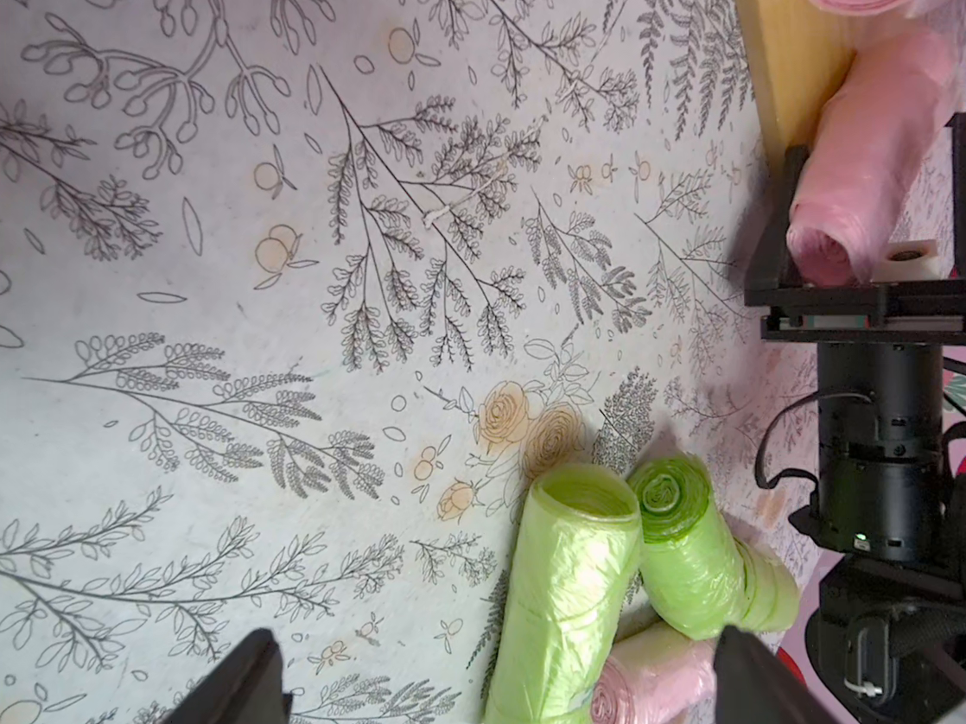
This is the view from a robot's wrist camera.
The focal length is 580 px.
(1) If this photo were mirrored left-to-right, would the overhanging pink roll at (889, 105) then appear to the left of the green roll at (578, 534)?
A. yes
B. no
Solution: A
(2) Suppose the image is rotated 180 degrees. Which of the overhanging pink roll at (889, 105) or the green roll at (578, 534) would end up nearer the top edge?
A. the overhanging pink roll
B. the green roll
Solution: B
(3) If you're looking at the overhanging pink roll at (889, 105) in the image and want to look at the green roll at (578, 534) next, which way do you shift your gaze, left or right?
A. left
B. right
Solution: A
